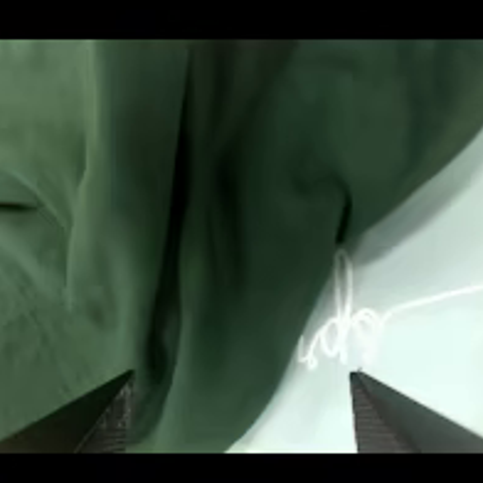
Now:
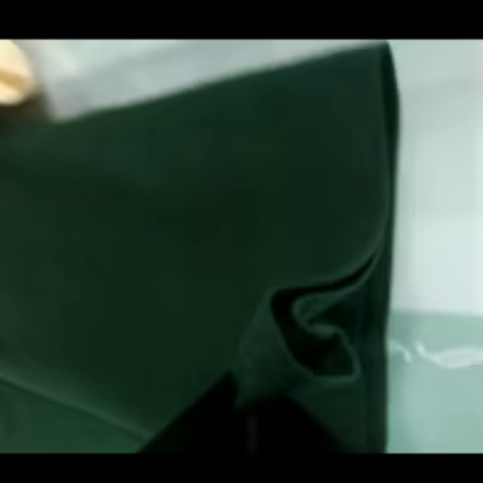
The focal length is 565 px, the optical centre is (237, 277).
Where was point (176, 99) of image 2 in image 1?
out of view
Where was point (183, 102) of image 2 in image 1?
out of view
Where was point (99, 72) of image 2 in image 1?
out of view
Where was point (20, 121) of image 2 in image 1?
out of view
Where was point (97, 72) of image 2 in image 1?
out of view
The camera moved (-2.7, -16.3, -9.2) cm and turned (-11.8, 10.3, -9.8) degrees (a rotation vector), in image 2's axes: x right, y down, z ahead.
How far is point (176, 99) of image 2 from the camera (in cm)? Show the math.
Same point in image 1: out of view, so can't triangulate
Depth by eye ≈ 26.1 cm
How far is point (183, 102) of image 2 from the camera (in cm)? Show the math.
Same point in image 1: out of view, so can't triangulate
Depth by eye ≈ 25.8 cm
